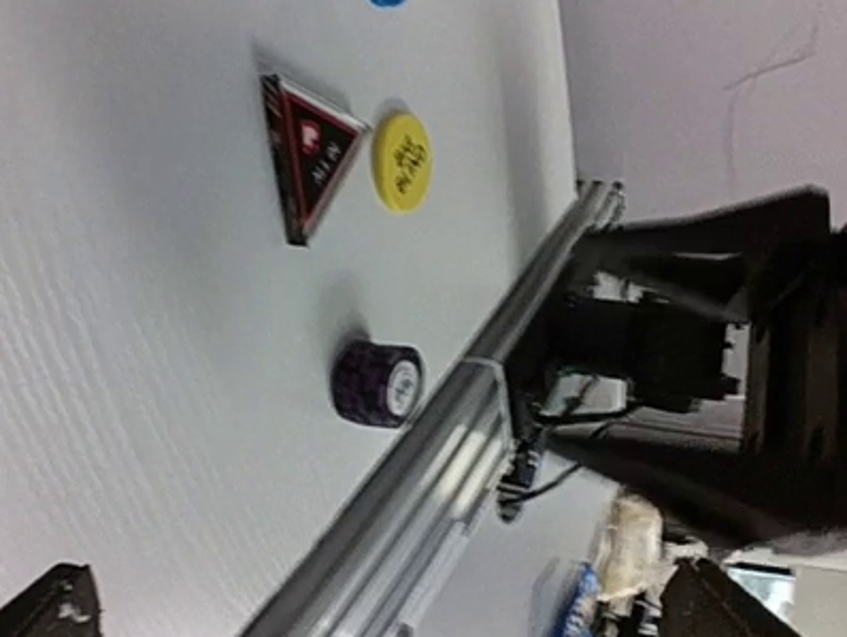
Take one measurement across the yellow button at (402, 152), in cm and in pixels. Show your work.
Actual size ≈ 5.0 cm
Edges: (402, 113), (402, 211)
Size in the image = 211 − 113 = 98 px
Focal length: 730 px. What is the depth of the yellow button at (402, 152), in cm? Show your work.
Depth = focal length × actual size / size in the image = 730 × 5.0 / 98 = 37.2 cm
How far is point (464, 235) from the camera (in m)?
0.447
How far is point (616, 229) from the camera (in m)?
0.223
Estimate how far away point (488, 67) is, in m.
0.461
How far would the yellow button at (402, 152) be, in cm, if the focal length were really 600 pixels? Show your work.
Depth = focal length × actual size / size in the image = 600 × 5.0 / 98 = 30.6 cm
